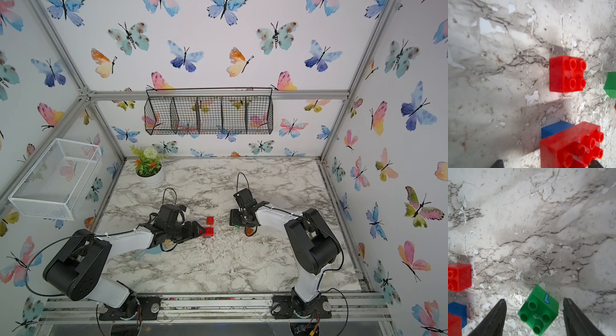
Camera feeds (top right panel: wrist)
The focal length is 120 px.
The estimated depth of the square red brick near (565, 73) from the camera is 10.8 cm.
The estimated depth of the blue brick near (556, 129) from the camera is 11.6 cm.
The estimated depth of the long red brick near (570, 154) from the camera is 8.5 cm.
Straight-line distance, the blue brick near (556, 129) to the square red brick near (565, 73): 5.1 cm.
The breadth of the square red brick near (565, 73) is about 3.4 cm.
